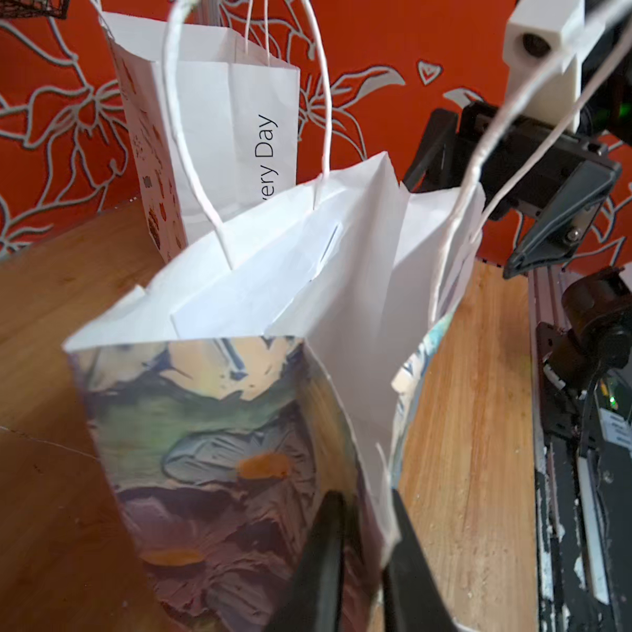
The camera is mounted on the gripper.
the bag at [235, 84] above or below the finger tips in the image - Above.
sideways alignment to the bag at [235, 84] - 12.1 cm to the left.
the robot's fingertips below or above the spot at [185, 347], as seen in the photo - Below.
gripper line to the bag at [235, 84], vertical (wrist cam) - 11.3 cm up.
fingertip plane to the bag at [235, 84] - 33.8 cm.
